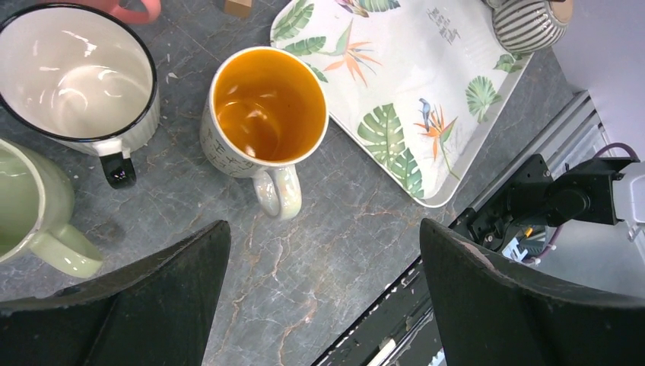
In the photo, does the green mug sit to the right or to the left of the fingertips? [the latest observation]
left
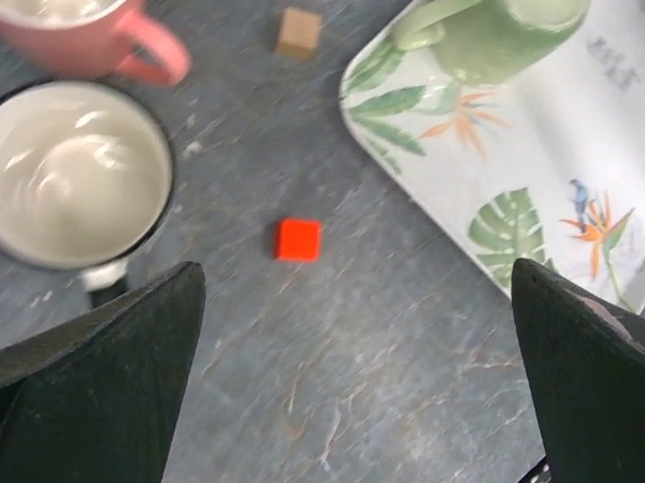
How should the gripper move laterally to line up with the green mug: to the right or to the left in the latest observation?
right
